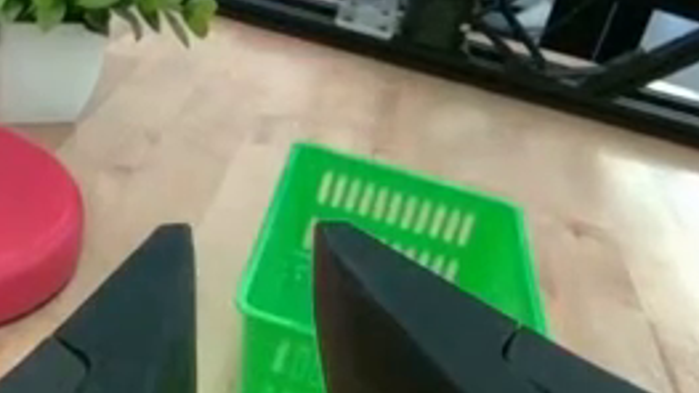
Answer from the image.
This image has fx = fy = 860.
Q: distance camera the spot at (291, 139)
Answer in cm.
A: 56.8cm
Q: distance camera the spot at (617, 269)
Answer in cm.
A: 53.7cm
Q: distance camera the spot at (17, 224)
Answer in cm.
A: 34.8cm
